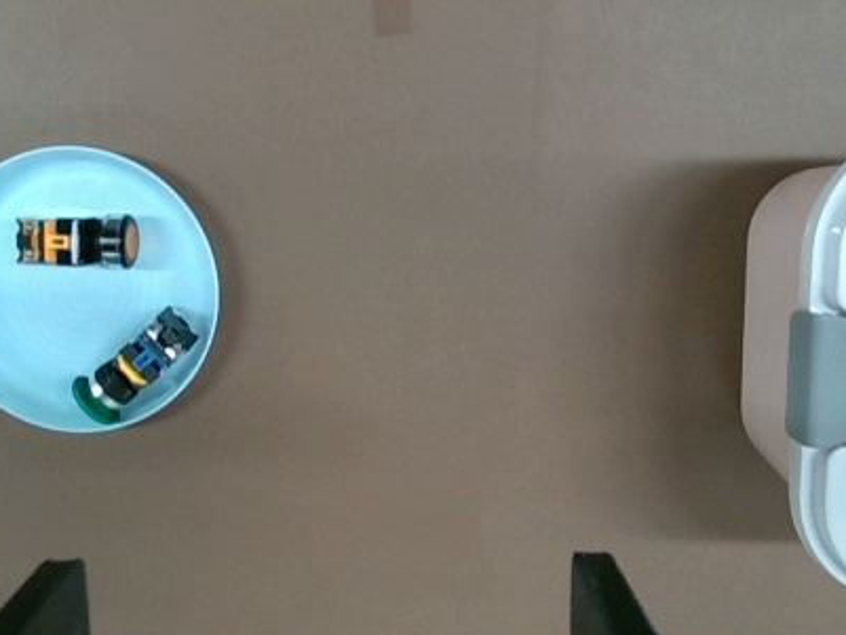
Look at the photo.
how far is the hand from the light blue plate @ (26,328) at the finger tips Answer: 442 millimeters from the fingertips.
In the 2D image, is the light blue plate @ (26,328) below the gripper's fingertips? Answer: No.
